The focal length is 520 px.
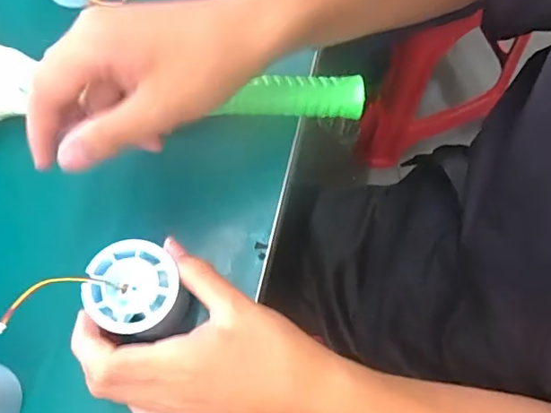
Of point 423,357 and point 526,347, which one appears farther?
point 423,357

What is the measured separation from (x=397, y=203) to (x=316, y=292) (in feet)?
0.396

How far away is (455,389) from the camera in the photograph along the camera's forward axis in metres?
0.333

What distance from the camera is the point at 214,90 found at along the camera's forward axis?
296 mm

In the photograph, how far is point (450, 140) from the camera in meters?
1.146

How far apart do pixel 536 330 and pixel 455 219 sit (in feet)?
0.471

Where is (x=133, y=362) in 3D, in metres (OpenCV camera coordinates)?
(-0.076, 0.085, 0.272)

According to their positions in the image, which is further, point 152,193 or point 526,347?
point 152,193

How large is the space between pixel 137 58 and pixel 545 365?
1.074ft

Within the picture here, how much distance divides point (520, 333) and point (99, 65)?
13.15 inches

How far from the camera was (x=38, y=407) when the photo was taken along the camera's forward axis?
1.127 feet

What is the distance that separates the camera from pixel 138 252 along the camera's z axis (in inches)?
12.45

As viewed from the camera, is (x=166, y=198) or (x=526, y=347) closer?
(x=526, y=347)

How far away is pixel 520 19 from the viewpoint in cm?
34.0

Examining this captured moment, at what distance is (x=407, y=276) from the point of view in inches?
18.67

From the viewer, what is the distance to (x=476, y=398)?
325 mm

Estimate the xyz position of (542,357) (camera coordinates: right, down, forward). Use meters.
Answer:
(0.189, 0.108, 0.346)

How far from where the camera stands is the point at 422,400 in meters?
0.298

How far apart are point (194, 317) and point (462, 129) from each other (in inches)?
36.44

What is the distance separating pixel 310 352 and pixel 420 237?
8.98 inches

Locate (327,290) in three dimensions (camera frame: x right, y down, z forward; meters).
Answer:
(0.053, 0.087, 0.508)
